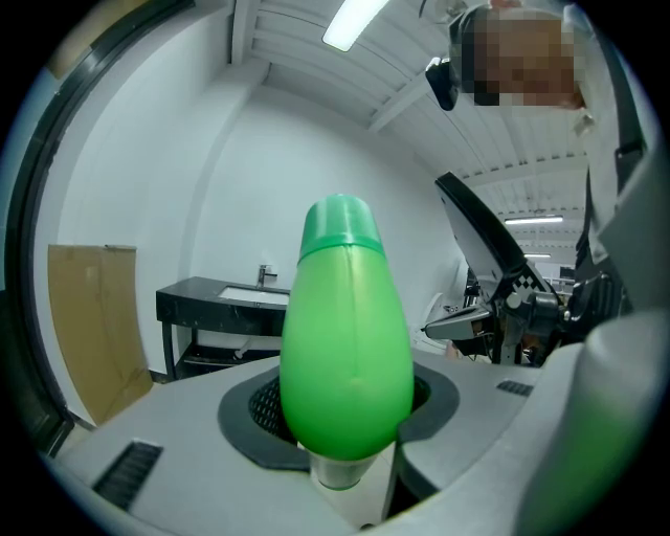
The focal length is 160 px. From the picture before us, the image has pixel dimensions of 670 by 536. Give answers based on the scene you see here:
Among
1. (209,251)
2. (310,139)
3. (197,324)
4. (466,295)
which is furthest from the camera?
(466,295)

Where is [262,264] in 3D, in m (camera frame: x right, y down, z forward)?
(-0.572, -0.006, 1.128)

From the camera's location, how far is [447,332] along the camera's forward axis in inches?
8.29

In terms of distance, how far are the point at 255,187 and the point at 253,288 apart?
0.754 meters

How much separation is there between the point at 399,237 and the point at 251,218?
1516 mm

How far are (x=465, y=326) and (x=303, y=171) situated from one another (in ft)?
4.682

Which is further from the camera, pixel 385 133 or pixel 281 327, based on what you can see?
pixel 385 133

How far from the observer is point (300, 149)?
1171mm

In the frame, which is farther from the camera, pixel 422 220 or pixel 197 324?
pixel 422 220

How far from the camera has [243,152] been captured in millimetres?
971

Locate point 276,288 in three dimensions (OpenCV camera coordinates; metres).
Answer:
(-0.476, 0.182, 1.182)

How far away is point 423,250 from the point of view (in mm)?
1983

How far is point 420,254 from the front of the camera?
1954 mm

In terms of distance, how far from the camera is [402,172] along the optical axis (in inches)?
67.86

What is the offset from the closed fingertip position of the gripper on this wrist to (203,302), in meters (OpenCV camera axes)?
(-0.608, 0.112, 0.462)

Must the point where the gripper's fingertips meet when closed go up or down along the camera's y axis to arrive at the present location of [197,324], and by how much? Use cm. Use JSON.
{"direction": "down", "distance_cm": 21.9}

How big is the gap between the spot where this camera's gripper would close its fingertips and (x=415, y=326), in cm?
218.0

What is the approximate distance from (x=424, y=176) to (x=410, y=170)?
322 millimetres

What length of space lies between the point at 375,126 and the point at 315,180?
101.7 centimetres

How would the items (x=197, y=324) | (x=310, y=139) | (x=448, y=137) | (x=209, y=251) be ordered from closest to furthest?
(x=197, y=324), (x=209, y=251), (x=310, y=139), (x=448, y=137)

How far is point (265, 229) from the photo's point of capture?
44.09 inches

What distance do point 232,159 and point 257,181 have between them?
272 millimetres

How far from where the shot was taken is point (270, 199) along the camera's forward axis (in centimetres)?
111.2

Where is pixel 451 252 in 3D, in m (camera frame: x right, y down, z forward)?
(1.989, -0.216, 2.407)

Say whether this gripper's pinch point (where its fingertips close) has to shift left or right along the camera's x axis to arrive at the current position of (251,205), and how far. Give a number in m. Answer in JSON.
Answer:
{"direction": "left", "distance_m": 0.650}

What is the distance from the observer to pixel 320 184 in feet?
4.207

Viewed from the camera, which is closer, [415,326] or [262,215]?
[262,215]
